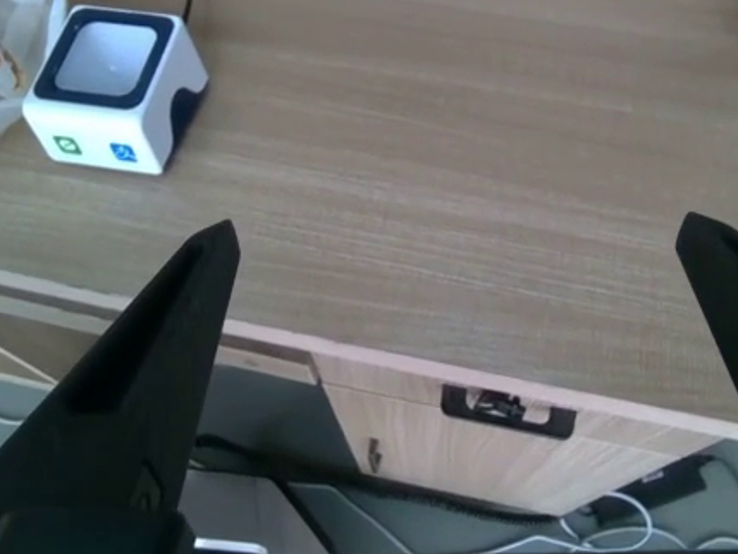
[request] Which is nearer in depth, pixel (138, 210) or pixel (599, 482)?
A: pixel (599, 482)
B: pixel (138, 210)
[reply] B
[request] Compared with pixel (305, 159), is pixel (424, 473) closer to the camera?
A: No
B: Yes
[reply] A
[request] Camera distance of pixel (276, 494)?
A: 56.6 centimetres
B: 103.3 centimetres
C: 188.4 centimetres
D: 343.8 centimetres
[reply] B
[request] Camera-wise, pixel (553, 85) or pixel (725, 499), which is closer?
A: pixel (553, 85)
B: pixel (725, 499)
[reply] A
